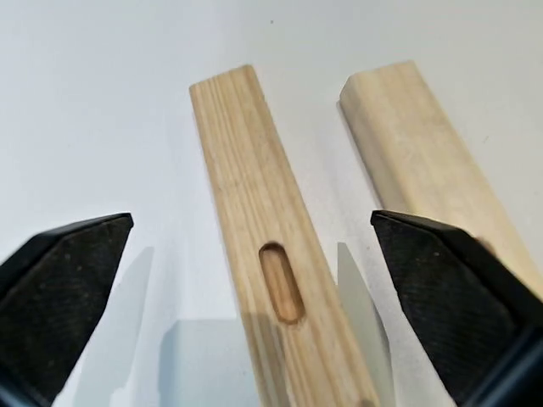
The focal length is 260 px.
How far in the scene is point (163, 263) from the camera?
132mm

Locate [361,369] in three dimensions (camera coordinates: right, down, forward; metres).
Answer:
(0.033, 0.055, 0.090)

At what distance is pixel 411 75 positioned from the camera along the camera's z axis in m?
0.142

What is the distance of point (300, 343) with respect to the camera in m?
0.094

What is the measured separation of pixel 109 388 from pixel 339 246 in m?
0.124

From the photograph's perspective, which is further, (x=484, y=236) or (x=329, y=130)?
(x=329, y=130)

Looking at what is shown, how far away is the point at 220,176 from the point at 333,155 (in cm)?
6.7

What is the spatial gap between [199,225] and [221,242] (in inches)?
0.59

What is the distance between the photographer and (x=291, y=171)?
122mm

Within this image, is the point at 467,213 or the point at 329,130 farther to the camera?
the point at 329,130

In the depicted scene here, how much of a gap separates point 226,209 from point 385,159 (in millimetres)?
82

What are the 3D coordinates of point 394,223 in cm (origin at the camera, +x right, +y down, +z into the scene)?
(4.1, 0.4, 8.3)

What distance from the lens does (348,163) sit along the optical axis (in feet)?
0.477

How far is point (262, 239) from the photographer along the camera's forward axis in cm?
11.1

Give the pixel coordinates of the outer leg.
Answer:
[272, 272]

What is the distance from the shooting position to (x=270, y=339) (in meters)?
0.096

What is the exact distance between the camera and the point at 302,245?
0.354ft
